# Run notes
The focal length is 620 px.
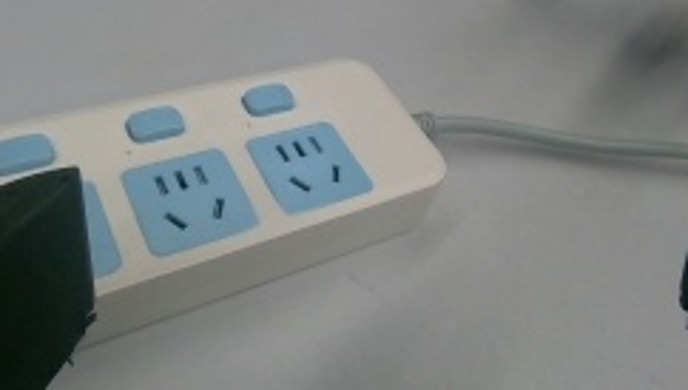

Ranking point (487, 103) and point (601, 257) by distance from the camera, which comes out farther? point (487, 103)
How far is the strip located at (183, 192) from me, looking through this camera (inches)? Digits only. 7.5
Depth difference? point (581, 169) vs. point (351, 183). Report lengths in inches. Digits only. 2.9
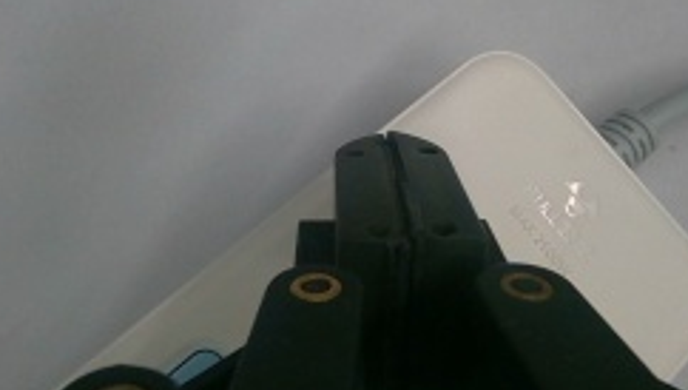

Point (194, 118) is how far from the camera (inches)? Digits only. 5.6
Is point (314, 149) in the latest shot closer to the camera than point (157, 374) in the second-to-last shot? Yes.
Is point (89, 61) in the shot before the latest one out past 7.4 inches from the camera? Yes.
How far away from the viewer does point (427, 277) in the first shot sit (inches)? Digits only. 8.9
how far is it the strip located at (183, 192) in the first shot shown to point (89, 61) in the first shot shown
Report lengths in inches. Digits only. 4.2
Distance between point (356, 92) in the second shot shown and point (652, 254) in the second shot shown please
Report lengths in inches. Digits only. 2.9
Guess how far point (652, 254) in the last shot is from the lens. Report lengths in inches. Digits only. 4.8
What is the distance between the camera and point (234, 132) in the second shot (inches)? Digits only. 5.6
